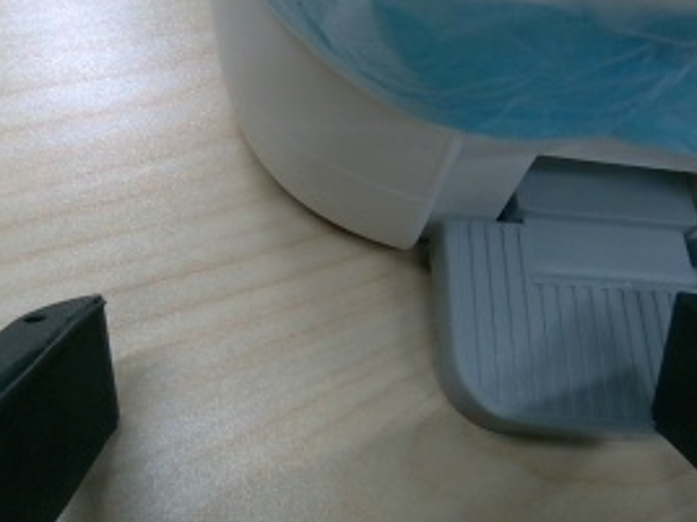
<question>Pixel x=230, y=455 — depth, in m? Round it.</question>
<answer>0.10 m.</answer>
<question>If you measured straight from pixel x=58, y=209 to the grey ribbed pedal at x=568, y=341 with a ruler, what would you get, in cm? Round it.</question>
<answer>10 cm.</answer>
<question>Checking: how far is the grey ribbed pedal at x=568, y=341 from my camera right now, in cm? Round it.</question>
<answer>10 cm.</answer>
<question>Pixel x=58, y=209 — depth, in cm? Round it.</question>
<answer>12 cm.</answer>
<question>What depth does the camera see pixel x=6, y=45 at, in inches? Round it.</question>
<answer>6 in.</answer>
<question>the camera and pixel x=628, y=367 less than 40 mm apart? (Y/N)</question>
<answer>N.</answer>
